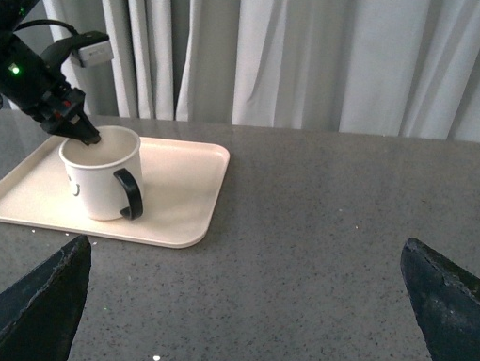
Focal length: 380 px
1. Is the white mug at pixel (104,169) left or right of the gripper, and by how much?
13.3 centimetres to the left.
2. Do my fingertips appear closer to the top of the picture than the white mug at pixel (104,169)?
No.
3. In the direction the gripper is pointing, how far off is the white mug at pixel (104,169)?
Close to 28.1 centimetres.
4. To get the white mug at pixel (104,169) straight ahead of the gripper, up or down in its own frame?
The gripper should go down.
